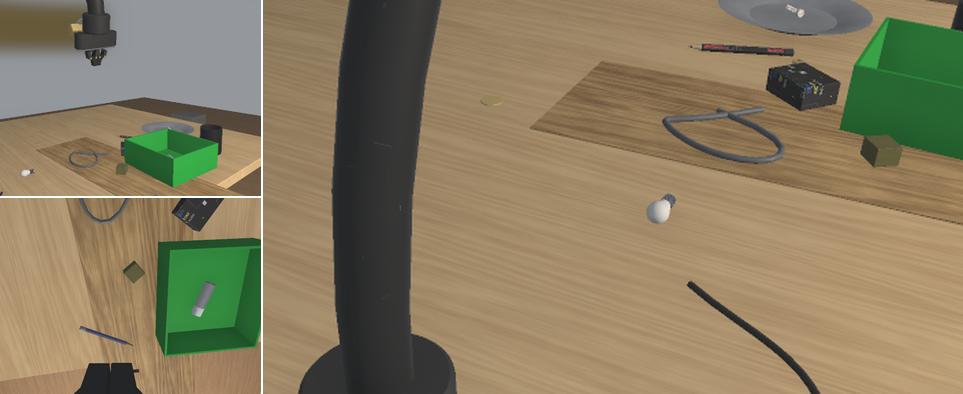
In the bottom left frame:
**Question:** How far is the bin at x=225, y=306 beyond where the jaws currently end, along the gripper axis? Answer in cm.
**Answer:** around 27.5 centimeters

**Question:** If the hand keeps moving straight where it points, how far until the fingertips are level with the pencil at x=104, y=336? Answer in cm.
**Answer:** around 22.9 centimeters

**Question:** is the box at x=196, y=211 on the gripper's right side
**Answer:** yep

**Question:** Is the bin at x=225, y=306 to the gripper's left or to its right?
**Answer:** right

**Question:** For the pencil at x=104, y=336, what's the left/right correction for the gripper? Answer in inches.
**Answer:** left 1.6 inches

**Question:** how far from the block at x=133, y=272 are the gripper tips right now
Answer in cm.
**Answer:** around 28.2 centimeters

